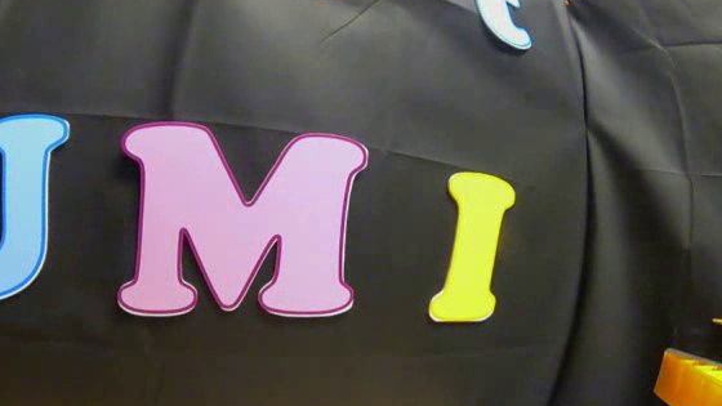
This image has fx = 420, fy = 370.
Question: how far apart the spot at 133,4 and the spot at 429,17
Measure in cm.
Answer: 54.9 cm.

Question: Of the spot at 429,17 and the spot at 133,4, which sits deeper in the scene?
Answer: The spot at 429,17.

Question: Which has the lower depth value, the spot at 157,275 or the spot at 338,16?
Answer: The spot at 157,275.

